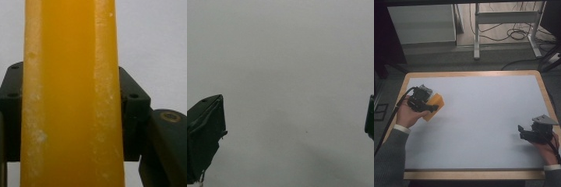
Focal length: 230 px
[request] Given 17 cm, is the point at <29, 147> nearer the camera than that? (Y/N)
[reply] Y.
[request] Which one is deeper in the image, the point at <133, 59> or the yellow soap bar seen at <70, 86>?
[reply] point at <133, 59>
[request] Can you tell how far the point at <63, 141> is from the camera in cm? Just the number.
[reply] 7.1
[request] What's the depth to the point at <79, 141> in cm? Just the number.
[reply] 7.2
[request] What distance is the point at <51, 57> from the camera at in cm? Just the number.
[reply] 7.4
[request] depth of the point at <104, 156>
Report lengths in cm. Just the number.
[reply] 7.3
[request] The point at <133, 59> and the yellow soap bar seen at <70, 86>: distance in cm? Just the number.
[reply] 16.7
